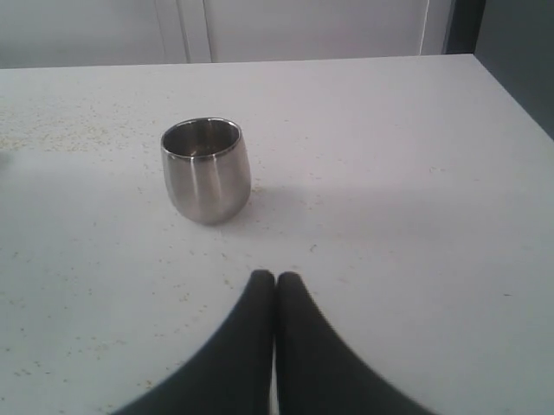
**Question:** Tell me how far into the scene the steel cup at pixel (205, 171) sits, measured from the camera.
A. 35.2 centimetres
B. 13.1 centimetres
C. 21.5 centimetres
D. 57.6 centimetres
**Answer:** A

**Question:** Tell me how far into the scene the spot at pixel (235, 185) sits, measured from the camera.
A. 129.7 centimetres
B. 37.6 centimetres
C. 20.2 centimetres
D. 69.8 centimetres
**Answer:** B

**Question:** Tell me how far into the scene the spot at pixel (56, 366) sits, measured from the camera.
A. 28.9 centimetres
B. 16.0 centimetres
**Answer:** A

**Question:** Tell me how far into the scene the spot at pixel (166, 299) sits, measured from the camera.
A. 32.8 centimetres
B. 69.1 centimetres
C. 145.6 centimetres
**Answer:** A

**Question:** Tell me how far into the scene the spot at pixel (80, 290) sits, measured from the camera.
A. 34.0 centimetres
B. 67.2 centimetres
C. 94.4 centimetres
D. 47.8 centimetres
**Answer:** A

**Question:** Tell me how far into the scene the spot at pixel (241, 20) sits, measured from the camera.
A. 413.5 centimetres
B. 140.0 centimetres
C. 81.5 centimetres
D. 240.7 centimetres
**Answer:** C

